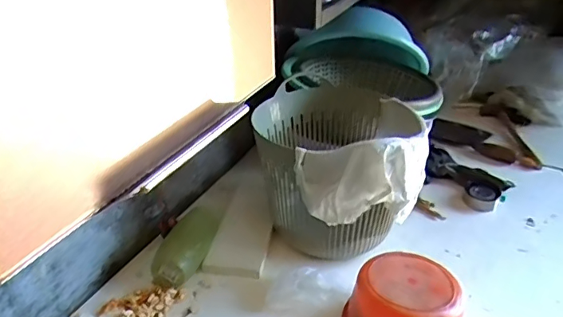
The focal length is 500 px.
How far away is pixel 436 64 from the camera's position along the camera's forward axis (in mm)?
1299

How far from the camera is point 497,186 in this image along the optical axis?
0.976 meters

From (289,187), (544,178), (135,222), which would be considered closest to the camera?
(289,187)

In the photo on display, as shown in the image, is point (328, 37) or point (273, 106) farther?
point (328, 37)

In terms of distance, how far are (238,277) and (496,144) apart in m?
0.702

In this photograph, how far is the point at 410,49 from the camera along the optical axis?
1.093 meters

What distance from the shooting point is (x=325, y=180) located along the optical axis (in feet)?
2.378

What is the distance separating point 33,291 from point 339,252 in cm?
45.9

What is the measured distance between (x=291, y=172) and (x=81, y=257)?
0.343m

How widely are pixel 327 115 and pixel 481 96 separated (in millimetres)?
590

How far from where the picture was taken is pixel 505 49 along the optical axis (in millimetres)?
1200

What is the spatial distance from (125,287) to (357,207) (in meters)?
0.405

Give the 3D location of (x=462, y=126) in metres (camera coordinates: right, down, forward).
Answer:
(0.457, -0.081, 1.258)

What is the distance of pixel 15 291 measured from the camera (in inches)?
26.33

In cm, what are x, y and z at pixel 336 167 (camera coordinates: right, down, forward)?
(7.8, 1.3, 71.4)

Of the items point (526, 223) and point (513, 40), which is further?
point (513, 40)

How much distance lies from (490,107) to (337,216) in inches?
30.59

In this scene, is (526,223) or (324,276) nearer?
(324,276)

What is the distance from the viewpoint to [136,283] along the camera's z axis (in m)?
0.828

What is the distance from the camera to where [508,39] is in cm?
117.0

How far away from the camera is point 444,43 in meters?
1.298

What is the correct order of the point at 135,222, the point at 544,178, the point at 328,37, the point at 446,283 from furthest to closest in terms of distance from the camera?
1. the point at 328,37
2. the point at 544,178
3. the point at 135,222
4. the point at 446,283

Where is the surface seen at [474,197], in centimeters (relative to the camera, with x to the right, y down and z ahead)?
(37.9, 7.6, 97.9)
